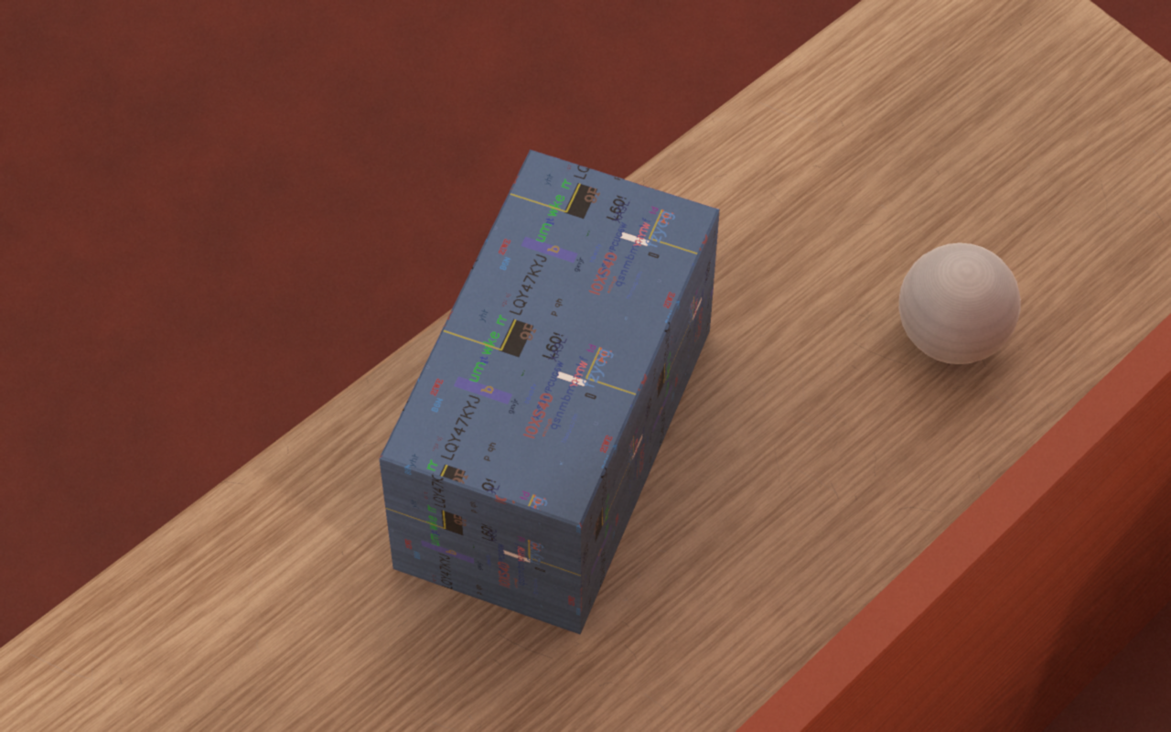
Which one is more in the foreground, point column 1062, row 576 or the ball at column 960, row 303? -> Point column 1062, row 576, I think.
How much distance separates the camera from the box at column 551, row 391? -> The depth is 31.4 inches.
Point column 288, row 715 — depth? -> Roughly 32.4 inches from the viewpoint.
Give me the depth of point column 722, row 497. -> Roughly 34.0 inches from the viewpoint.
